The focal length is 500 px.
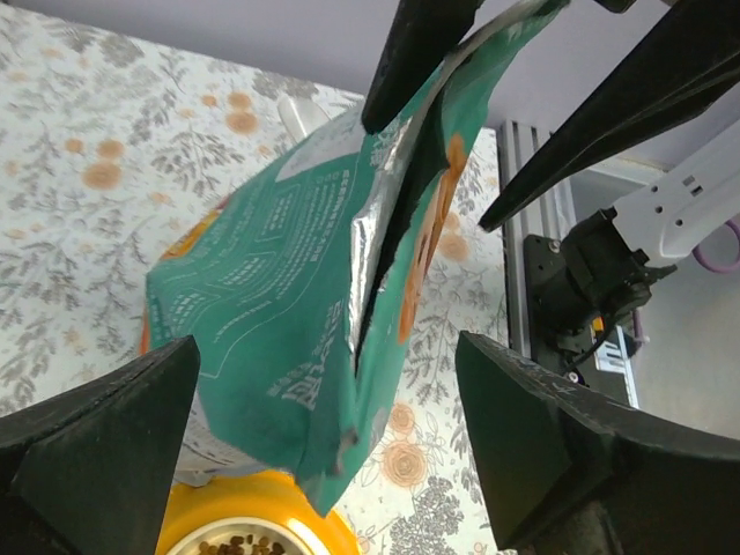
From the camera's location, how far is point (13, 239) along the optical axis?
1.512ft

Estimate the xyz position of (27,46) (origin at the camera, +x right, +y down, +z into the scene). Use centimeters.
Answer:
(-43.4, -29.3, 59.5)

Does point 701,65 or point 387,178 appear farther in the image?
point 387,178

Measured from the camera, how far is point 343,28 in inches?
25.42

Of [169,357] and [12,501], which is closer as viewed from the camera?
[12,501]

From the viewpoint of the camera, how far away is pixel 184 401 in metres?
0.128

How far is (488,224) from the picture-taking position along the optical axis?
6.12 inches

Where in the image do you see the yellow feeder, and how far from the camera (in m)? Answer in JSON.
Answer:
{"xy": [257, 526], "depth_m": 0.348}

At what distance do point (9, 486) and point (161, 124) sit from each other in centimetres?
60.5

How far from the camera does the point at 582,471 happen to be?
0.241 feet

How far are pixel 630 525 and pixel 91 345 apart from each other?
0.464 meters

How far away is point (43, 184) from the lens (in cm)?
50.0

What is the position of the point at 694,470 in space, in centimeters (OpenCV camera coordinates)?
(3.3, 1.9, 5.2)

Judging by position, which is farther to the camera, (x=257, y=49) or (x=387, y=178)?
(x=257, y=49)

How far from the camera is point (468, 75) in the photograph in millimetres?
152

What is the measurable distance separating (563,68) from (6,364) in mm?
728

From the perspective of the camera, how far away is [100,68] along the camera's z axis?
607mm

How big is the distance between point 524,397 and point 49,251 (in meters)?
0.506
